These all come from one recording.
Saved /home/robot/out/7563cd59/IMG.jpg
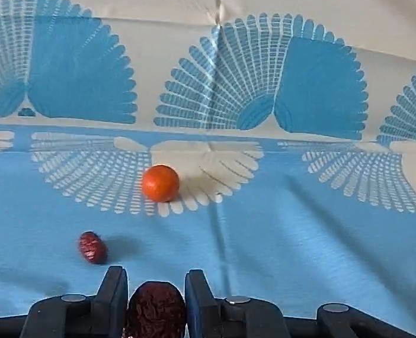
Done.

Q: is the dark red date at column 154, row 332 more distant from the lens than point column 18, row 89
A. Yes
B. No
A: B
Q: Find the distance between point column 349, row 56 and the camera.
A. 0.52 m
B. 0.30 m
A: A
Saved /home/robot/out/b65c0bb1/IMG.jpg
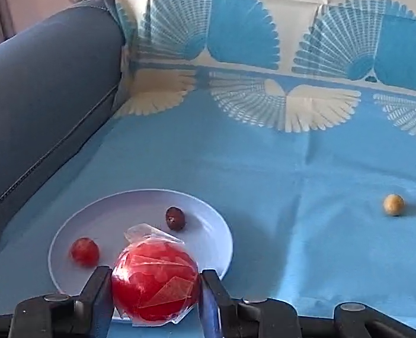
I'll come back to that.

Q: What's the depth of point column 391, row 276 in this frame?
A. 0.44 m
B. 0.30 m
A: A
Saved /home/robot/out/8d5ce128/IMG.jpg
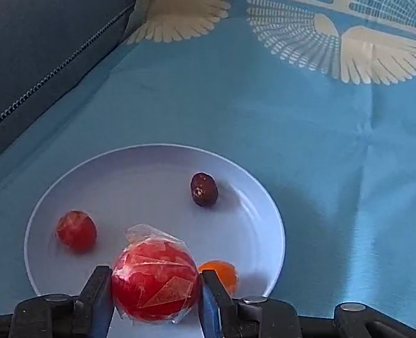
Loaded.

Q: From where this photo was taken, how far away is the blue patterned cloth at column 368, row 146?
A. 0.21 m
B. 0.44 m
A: B
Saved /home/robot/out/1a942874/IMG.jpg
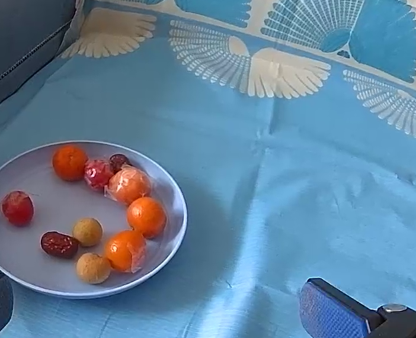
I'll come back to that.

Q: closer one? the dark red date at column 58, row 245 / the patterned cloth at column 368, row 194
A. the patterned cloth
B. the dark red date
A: B
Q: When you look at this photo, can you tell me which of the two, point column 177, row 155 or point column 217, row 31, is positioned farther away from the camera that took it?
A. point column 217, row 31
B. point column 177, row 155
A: A
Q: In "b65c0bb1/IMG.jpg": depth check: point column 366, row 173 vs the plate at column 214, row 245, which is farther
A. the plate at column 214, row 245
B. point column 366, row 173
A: B
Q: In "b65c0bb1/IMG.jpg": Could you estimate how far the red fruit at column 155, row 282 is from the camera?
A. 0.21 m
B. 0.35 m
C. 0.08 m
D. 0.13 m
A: D
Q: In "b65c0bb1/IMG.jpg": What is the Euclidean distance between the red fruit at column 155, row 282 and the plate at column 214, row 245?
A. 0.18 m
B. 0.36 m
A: B
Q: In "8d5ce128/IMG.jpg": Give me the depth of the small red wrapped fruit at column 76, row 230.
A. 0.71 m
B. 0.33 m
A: B
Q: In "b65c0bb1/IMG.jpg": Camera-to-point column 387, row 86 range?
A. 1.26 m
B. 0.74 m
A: B
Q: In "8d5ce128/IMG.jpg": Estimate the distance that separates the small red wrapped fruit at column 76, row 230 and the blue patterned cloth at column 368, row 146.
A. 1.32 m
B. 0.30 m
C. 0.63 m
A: B
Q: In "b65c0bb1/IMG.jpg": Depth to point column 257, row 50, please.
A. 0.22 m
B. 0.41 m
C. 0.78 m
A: C
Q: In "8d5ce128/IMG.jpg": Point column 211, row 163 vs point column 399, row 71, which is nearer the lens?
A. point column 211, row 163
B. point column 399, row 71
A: A
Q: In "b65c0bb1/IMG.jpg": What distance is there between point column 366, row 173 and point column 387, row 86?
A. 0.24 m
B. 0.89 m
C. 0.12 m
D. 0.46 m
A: A
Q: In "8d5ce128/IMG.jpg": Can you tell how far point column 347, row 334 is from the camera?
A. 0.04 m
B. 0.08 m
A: B
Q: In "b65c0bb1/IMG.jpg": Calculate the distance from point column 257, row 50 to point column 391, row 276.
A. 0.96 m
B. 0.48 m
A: B
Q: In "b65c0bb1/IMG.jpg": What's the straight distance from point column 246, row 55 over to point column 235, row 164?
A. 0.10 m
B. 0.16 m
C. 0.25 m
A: C
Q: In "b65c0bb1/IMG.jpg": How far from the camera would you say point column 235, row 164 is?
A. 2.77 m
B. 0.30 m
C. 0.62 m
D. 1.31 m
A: C
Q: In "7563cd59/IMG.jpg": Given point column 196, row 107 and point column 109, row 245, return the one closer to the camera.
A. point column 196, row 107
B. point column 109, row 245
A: B
